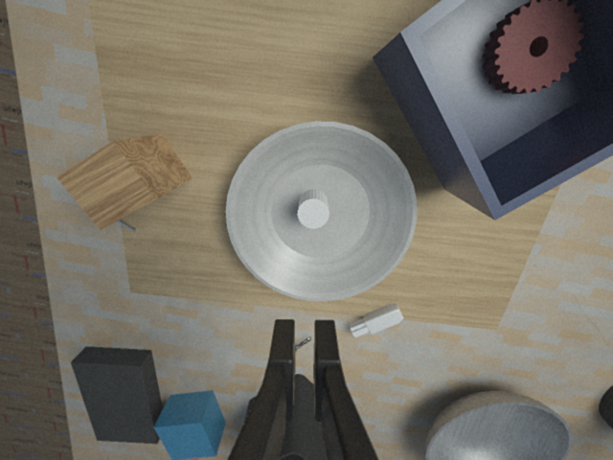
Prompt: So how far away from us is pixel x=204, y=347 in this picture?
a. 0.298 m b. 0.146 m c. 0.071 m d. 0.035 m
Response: a

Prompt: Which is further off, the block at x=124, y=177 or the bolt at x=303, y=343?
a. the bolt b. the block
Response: a

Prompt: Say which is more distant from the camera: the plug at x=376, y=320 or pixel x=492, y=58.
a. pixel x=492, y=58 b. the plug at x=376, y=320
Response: b

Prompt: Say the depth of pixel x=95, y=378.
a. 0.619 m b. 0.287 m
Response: b

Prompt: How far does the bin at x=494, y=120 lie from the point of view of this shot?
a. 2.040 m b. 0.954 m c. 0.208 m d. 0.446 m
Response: c

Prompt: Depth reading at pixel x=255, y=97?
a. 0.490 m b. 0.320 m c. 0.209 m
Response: c

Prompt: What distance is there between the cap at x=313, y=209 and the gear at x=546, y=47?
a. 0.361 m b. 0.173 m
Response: b

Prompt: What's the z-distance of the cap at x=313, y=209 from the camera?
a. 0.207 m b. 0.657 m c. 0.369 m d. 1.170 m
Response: a

